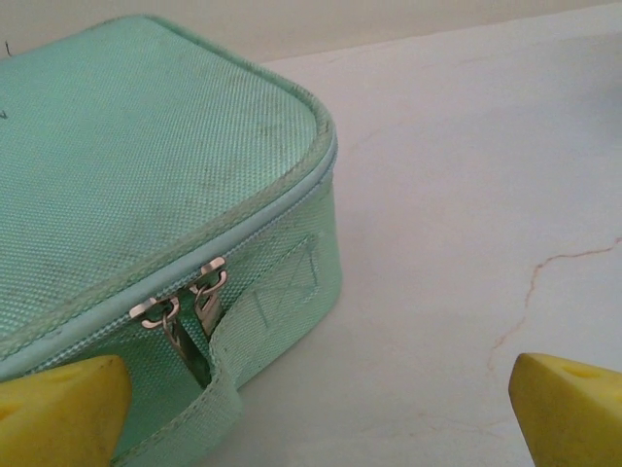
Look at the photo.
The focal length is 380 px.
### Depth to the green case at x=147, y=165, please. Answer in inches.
Roughly 5.1 inches.

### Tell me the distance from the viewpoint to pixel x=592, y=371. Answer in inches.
Roughly 3.1 inches.

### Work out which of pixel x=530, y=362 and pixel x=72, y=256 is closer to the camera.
Pixel x=530, y=362.

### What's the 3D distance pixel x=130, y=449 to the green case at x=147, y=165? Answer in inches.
Roughly 3.4 inches.

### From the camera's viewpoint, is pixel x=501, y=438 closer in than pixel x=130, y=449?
No.

